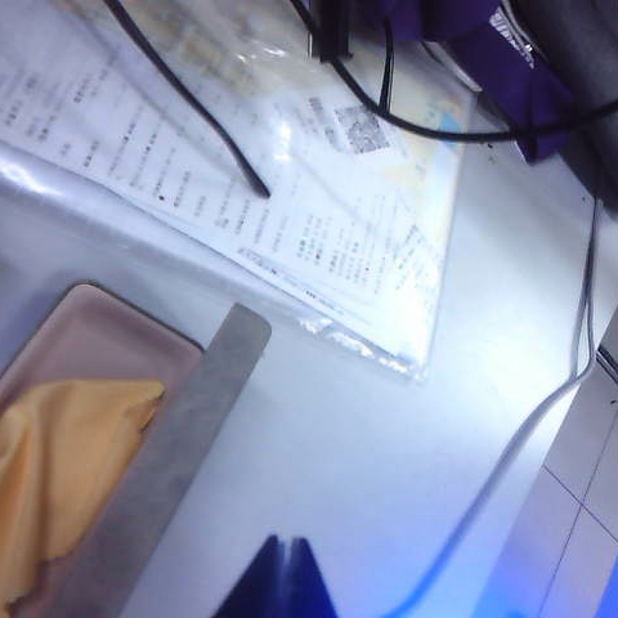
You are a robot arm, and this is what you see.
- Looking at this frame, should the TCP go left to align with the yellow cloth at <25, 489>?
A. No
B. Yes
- B. Yes
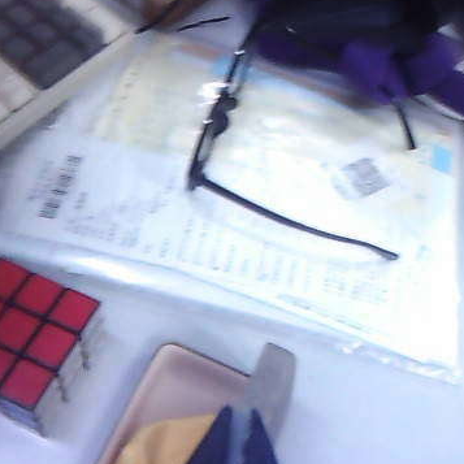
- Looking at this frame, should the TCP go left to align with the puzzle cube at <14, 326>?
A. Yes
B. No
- A. Yes
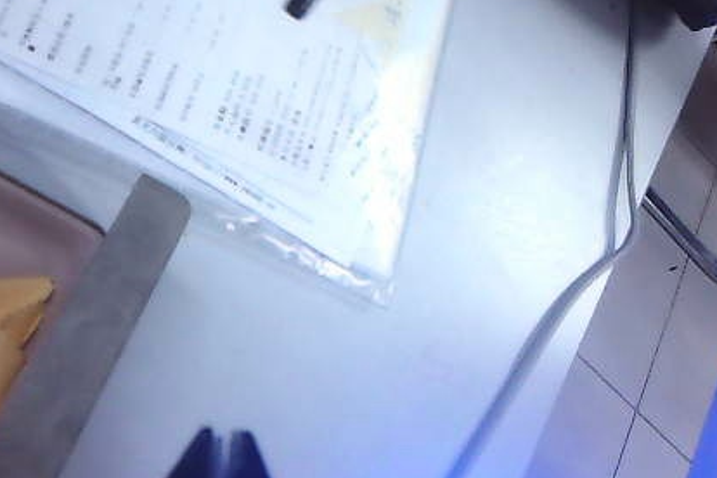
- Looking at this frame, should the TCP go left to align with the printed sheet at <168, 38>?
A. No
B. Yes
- B. Yes
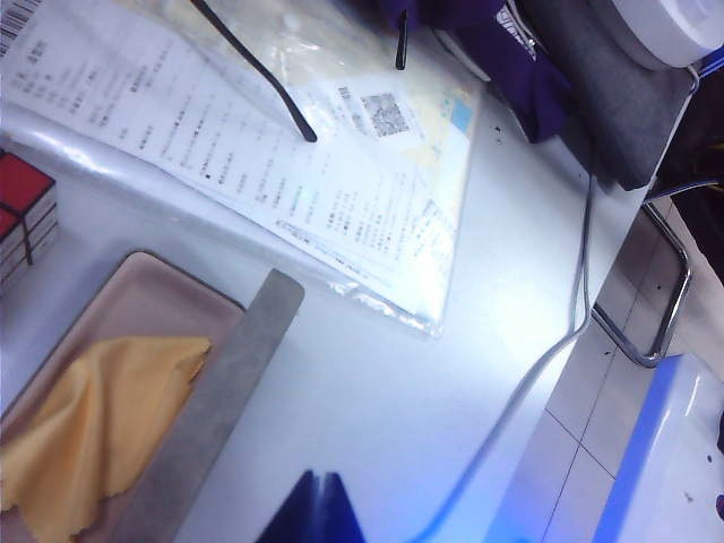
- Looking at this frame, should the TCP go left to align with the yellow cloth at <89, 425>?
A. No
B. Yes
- B. Yes
